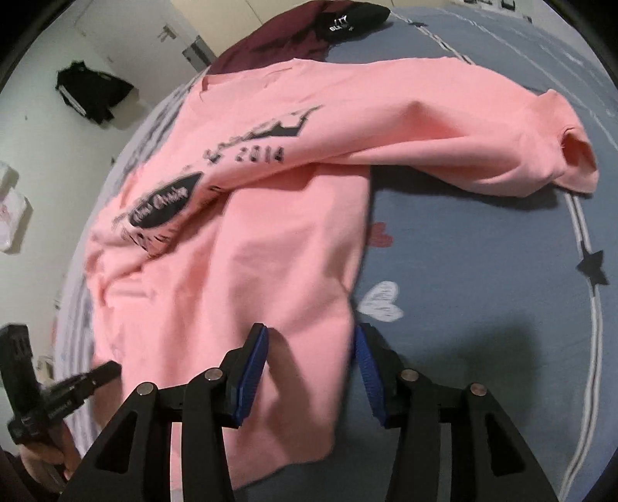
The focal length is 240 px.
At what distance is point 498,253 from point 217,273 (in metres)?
0.164

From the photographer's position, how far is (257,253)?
0.440 feet

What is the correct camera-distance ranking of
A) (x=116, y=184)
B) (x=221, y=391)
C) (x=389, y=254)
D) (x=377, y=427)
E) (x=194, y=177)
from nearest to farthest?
(x=221, y=391) → (x=377, y=427) → (x=389, y=254) → (x=194, y=177) → (x=116, y=184)

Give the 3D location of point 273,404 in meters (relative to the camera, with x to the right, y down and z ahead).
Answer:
(-0.020, 0.071, 0.107)

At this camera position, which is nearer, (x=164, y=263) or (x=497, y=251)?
(x=497, y=251)

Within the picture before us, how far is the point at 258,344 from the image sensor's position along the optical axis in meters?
0.098

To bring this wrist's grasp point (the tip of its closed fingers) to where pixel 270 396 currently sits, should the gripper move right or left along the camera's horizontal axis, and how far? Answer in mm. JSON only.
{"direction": "left", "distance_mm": 22}

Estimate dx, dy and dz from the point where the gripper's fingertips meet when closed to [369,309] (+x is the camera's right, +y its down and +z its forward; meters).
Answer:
(0.029, -0.013, -0.006)

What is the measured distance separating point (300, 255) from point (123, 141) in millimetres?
2777

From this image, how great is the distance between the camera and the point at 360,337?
105 mm

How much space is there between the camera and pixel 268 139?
0.459 ft

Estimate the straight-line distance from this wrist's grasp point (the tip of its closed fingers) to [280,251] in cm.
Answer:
4.8

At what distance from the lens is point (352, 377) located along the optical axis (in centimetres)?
11.3

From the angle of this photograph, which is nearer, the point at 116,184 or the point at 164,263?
the point at 164,263

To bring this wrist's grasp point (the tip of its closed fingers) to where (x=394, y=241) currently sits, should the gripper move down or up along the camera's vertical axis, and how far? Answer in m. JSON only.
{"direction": "up", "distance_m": 0.050}

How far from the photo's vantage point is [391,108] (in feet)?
0.367

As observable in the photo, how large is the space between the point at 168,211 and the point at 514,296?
0.249 metres

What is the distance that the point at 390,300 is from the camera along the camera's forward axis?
0.121 meters

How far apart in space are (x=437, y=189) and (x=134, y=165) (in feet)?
2.232

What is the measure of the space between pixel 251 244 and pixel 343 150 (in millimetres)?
78

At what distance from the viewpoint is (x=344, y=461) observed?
96mm

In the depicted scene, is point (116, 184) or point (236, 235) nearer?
point (236, 235)

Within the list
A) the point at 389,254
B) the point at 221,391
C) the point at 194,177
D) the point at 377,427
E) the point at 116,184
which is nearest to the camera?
the point at 221,391

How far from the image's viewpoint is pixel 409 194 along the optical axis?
138 millimetres

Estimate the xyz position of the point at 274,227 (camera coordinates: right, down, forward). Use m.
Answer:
(-0.022, -0.023, 0.140)

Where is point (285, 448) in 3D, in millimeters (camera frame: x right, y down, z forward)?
(-14, 98, 100)

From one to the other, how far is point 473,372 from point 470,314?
0.030 metres
